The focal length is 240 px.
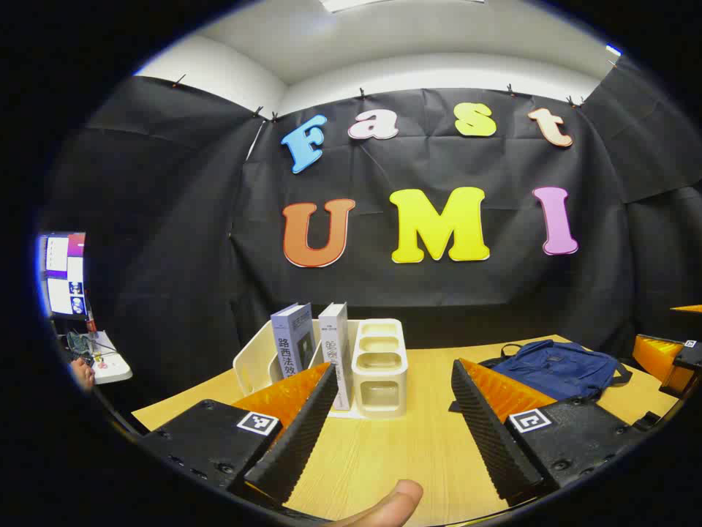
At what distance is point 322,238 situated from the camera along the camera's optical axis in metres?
0.90

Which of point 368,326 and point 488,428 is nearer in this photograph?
point 488,428

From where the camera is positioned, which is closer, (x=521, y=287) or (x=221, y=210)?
(x=521, y=287)

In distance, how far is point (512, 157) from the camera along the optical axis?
2.077 ft

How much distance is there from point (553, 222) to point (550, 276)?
0.719 feet

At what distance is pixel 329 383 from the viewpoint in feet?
0.41

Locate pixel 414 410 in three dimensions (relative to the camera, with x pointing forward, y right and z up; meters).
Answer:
(0.366, 0.113, -0.337)

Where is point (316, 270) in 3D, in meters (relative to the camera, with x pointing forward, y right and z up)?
(0.884, -0.135, -0.030)

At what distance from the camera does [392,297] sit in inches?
31.04

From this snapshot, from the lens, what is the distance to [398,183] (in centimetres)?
81.2

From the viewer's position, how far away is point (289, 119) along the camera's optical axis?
1022mm

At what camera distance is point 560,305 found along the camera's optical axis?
21.72 inches

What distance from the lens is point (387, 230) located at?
0.82m

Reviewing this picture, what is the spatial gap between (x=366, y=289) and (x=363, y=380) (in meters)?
0.48

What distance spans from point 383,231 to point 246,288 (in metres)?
0.66

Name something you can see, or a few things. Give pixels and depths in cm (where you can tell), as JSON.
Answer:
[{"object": "pale wooden table", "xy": [395, 454]}, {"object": "white plastic bookshelf", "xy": [380, 363], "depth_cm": 41.1}]

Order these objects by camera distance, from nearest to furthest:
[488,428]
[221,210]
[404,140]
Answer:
[488,428]
[404,140]
[221,210]

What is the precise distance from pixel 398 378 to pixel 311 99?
1506 mm
